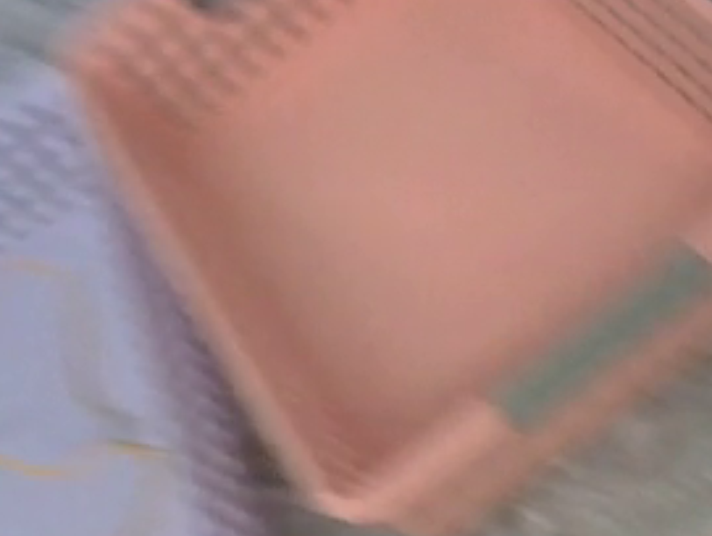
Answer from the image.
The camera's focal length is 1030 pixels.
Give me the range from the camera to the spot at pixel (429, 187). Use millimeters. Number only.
477

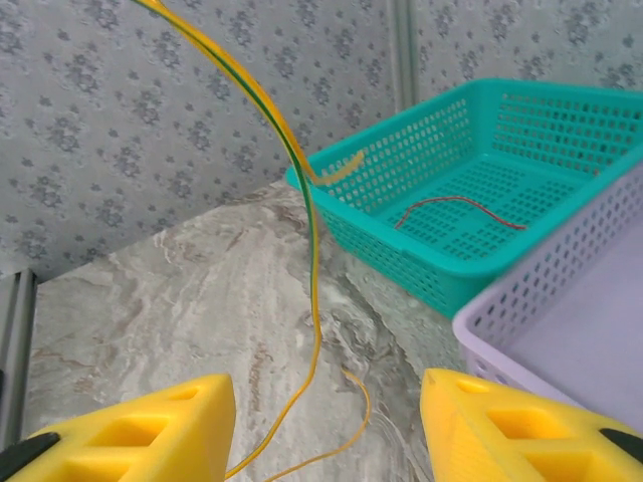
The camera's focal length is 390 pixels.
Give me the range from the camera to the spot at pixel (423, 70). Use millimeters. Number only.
739

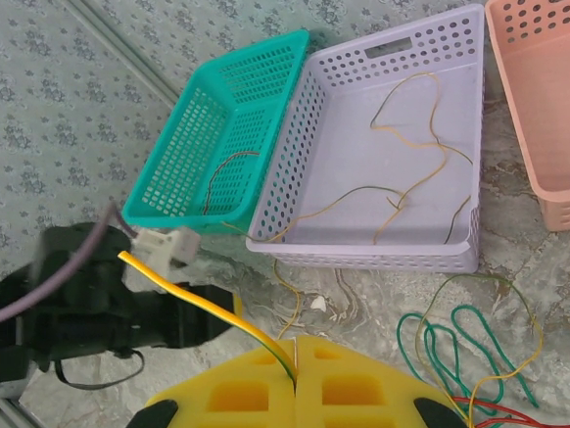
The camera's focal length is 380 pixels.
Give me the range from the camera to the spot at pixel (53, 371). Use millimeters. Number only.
669

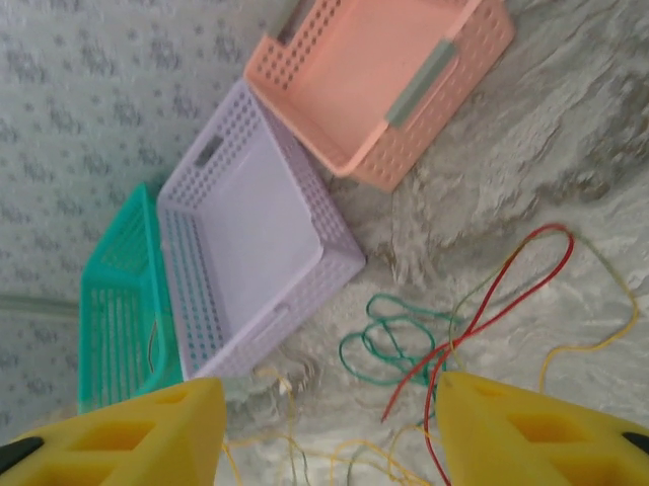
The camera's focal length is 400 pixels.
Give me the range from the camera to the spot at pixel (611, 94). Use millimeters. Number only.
303

